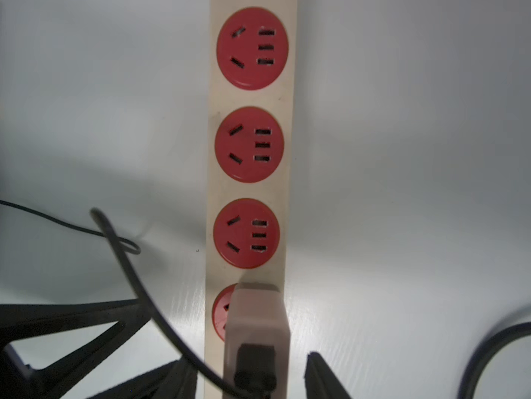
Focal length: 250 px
<question>If we only count the gripper's forward direction, how far is the pink plug from the fingertips? Answer in centimetres.</question>
<answer>1.0</answer>
<question>Is the power strip still farther away than 3cm along the line the tool tip is pointing? Yes or no?</question>
<answer>Yes.</answer>
<question>The power strip is the target. How far do I shift sideways and vertically to align? Answer in centimetres.</question>
<answer>0.2 to the left; 4.0 up</answer>
<question>How far to the side of the end effector does the pink plug lie? Answer in centimetres.</question>
<answer>0.2 to the right</answer>
